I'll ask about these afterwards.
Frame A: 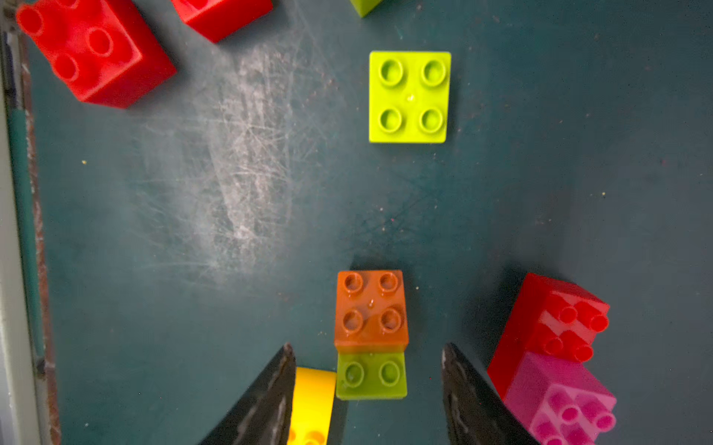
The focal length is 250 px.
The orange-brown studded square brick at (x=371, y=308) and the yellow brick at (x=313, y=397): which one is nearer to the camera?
The orange-brown studded square brick

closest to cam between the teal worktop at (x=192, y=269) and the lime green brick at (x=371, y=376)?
The lime green brick

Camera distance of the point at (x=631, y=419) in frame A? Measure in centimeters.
16.4 centimetres

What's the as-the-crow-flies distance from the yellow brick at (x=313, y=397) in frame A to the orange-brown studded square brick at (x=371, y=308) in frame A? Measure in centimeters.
7.4 centimetres

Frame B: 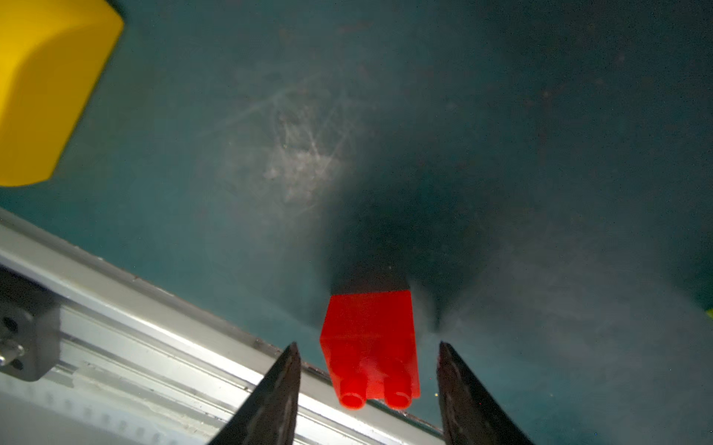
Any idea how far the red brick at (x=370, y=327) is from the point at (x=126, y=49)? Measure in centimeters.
10.3 centimetres

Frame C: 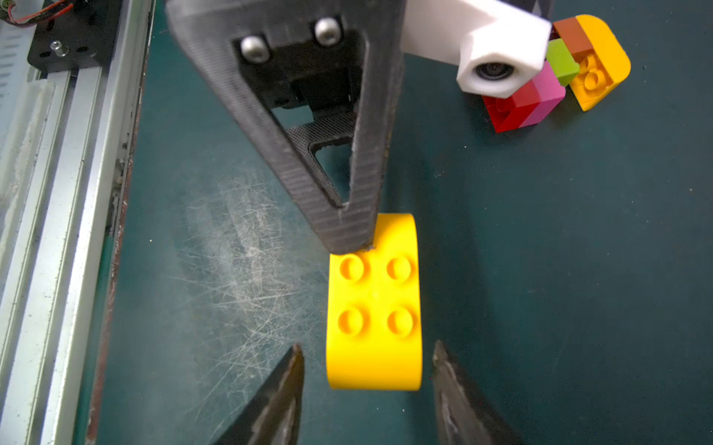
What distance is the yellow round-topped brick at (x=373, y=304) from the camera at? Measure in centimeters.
9.1 centimetres

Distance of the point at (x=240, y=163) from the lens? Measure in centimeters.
21.5 centimetres

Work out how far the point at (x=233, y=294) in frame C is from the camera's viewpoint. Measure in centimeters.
18.7 centimetres

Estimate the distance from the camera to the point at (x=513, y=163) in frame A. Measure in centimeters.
12.9 centimetres

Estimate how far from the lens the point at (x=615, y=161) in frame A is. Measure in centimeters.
12.9 centimetres

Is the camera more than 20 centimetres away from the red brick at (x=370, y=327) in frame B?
No

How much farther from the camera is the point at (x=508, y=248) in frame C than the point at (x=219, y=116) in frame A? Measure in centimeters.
6.9 centimetres

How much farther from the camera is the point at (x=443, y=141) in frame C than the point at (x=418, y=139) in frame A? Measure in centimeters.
11.0 centimetres

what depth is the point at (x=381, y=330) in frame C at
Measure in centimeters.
8.9 centimetres

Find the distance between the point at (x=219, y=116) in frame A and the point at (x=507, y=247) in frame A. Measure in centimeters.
16.4 centimetres

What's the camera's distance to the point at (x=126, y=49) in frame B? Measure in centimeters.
6.8 centimetres

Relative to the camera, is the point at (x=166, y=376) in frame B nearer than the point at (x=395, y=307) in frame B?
No

